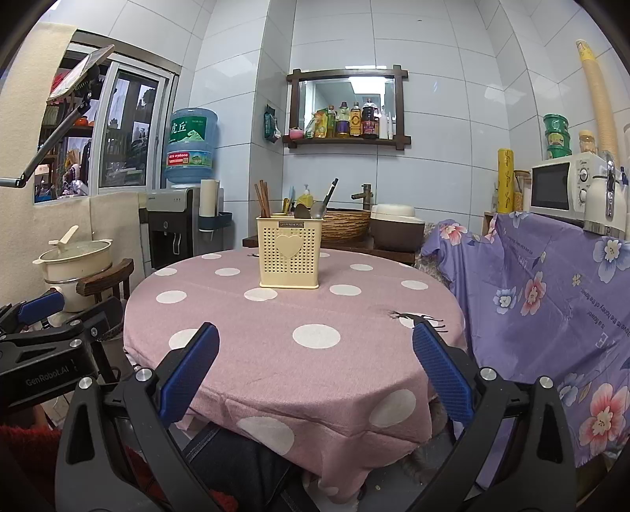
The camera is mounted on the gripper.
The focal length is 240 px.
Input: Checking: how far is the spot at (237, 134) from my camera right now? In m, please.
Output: 1.095
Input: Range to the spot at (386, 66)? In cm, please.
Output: 114.5
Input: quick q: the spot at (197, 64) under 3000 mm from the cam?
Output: yes
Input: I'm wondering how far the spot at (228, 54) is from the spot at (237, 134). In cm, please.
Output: 59.1
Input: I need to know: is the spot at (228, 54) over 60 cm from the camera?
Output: yes
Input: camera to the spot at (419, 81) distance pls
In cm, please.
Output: 111.4
